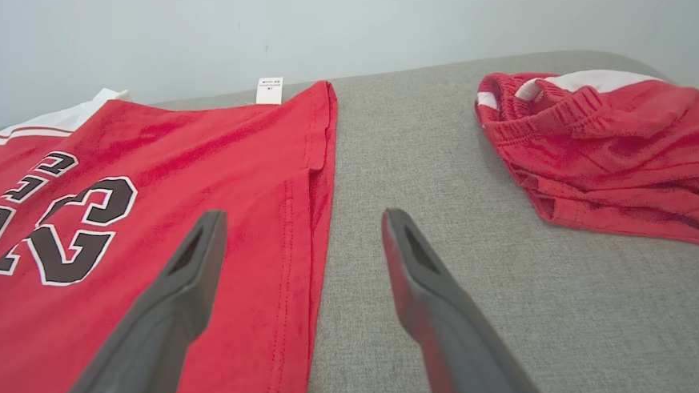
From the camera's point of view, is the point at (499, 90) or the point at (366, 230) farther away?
the point at (499, 90)
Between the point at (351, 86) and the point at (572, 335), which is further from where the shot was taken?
the point at (351, 86)
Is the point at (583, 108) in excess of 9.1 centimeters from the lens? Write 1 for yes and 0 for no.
1
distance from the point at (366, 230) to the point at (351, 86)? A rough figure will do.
21 centimeters
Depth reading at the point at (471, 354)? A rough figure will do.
7 centimeters
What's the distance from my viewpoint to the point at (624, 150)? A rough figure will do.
22 centimeters
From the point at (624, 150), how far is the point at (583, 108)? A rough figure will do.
4 centimeters
